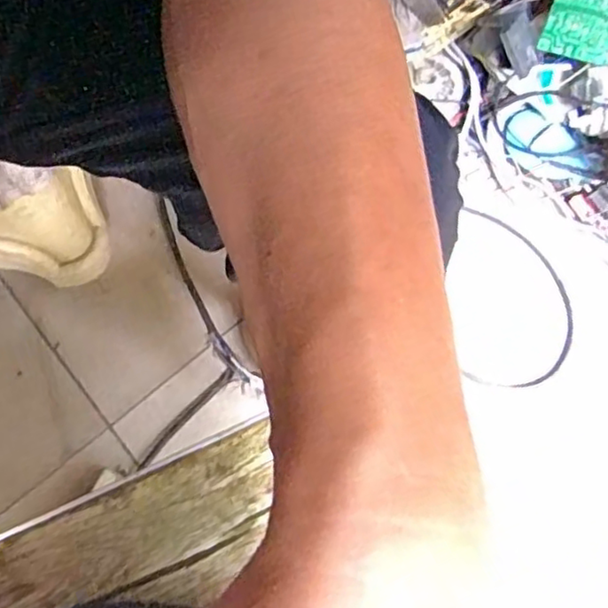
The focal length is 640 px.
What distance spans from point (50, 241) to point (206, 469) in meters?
0.502

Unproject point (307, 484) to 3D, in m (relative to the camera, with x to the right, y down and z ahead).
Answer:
(0.000, 0.035, 0.131)

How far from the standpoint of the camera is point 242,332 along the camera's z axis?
78.3cm

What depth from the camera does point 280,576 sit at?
12.6cm

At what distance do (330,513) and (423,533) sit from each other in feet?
0.058

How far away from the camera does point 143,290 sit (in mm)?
811

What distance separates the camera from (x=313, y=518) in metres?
0.126

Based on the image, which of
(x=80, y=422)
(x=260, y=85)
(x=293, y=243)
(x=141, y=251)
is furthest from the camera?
(x=141, y=251)

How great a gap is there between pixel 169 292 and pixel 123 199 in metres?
0.142

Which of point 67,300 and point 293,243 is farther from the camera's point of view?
point 67,300

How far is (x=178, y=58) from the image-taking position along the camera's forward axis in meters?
0.234

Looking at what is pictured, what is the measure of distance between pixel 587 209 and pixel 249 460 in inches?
28.66

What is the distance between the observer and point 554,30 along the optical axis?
0.812m

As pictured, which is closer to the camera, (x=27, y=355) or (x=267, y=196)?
(x=267, y=196)

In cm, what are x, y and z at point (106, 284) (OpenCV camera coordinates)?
(-25.0, -2.7, 80.8)

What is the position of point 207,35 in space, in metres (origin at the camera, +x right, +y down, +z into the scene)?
(-0.035, -0.098, 0.222)

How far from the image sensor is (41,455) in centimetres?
73.8

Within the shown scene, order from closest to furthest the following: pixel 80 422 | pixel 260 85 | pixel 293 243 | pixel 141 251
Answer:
pixel 293 243 < pixel 260 85 < pixel 80 422 < pixel 141 251

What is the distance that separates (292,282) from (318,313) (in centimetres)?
1.5

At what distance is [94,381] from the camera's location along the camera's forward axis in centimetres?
76.6

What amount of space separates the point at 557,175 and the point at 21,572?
32.14 inches

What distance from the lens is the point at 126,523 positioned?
0.288 meters

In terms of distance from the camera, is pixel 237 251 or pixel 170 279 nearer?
pixel 237 251
